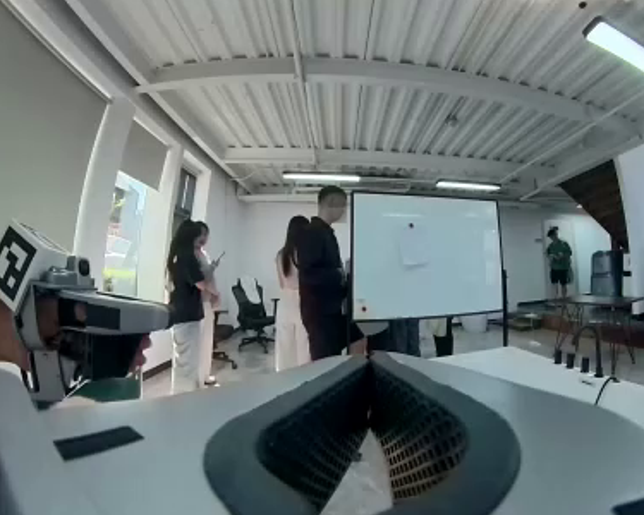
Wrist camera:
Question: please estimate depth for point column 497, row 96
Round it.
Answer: 1.8 metres.

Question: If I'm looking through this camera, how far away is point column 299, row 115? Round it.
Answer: 2.8 metres.

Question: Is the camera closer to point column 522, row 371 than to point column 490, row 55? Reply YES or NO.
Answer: YES.

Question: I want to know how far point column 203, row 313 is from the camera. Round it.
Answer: 2.3 metres.

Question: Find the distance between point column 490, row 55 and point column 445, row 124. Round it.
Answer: 1.2 metres.

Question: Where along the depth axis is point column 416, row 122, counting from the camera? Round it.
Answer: 2.7 metres.

